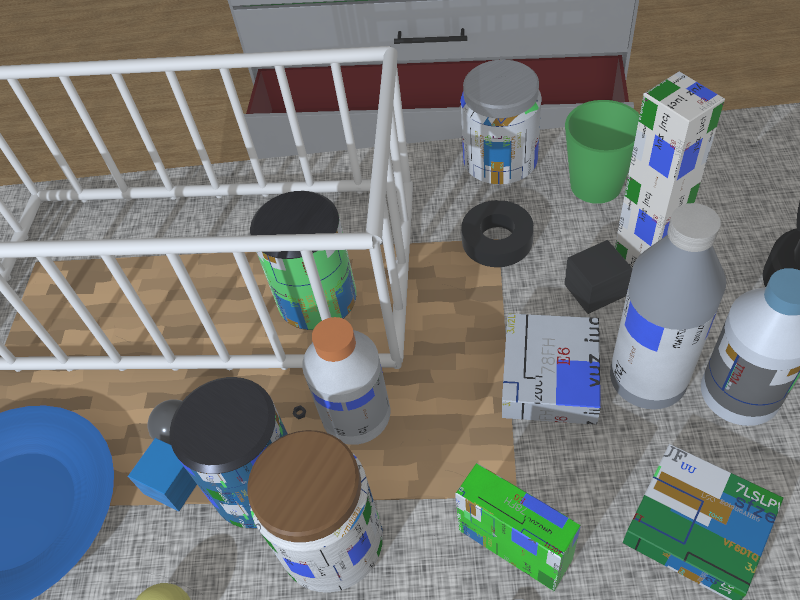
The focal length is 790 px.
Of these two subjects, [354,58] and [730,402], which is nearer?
[730,402]

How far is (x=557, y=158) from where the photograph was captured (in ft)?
2.669

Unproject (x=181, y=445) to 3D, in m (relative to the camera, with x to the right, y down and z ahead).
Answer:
(-0.147, 0.098, 0.533)

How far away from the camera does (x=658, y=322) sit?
54.5 centimetres

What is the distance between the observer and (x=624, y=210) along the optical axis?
2.240 feet

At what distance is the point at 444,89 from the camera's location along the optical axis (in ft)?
6.073

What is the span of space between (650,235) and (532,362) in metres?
0.153

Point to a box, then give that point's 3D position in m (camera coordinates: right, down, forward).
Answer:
[552,369], at (0.122, 0.056, 0.632)

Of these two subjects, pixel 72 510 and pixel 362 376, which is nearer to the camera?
pixel 362 376

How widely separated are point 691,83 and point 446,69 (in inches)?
50.35

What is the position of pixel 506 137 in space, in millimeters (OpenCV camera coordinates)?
(100, -153, 742)

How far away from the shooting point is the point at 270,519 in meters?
0.491

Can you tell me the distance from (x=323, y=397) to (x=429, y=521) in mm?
125

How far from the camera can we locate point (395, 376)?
2.220 ft

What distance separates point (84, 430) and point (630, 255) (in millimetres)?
496

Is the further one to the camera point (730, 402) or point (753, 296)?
point (730, 402)

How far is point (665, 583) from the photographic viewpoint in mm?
557

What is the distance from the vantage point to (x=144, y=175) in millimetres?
859
